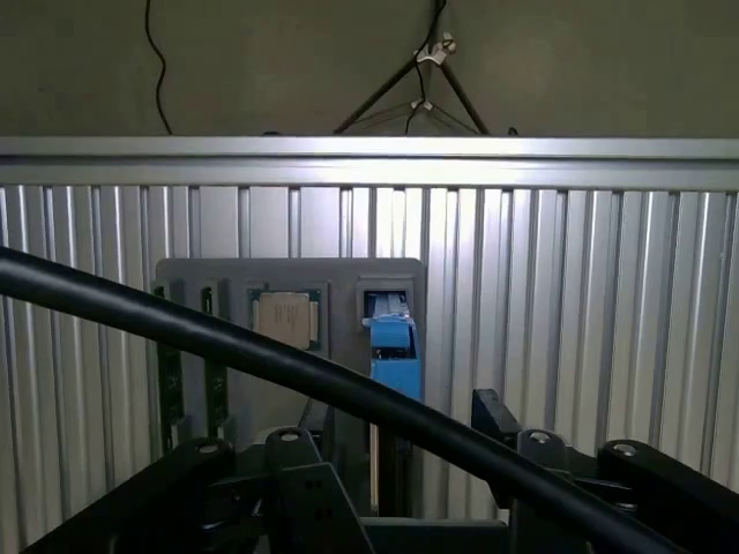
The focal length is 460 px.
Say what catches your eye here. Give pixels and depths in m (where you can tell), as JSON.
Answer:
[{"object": "disk", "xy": [394, 347], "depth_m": 0.193}, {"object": "black cable", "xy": [230, 339]}]

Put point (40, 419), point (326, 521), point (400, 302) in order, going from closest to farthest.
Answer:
1. point (326, 521)
2. point (400, 302)
3. point (40, 419)

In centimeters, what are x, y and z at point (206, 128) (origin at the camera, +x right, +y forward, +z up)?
(-42.4, 117.5, 39.9)

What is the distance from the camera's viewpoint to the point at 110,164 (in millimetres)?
352

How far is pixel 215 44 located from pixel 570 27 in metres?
0.905

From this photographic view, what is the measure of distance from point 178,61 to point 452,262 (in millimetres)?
1147

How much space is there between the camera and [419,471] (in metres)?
0.358

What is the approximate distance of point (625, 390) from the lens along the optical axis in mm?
345

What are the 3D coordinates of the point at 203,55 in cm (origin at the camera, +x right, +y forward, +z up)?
(-42.9, 116.8, 58.6)

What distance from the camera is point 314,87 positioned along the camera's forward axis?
3.787 ft

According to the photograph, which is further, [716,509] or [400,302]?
[400,302]

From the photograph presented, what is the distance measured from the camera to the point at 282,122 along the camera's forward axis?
116.1 cm

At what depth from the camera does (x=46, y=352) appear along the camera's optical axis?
0.371 meters

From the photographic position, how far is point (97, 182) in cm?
35.3

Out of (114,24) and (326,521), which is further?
(114,24)

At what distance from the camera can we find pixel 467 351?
1.141ft

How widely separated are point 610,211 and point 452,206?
0.382 feet

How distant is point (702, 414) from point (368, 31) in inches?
43.93
